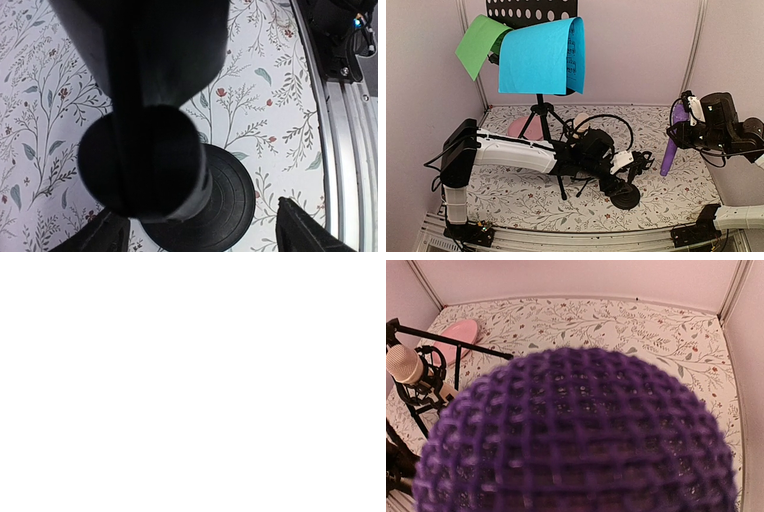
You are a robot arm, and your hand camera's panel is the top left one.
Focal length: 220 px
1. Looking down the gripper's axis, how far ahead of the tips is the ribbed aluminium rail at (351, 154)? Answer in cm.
10.4 cm
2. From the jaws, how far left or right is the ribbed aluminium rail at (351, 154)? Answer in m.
right 0.173 m
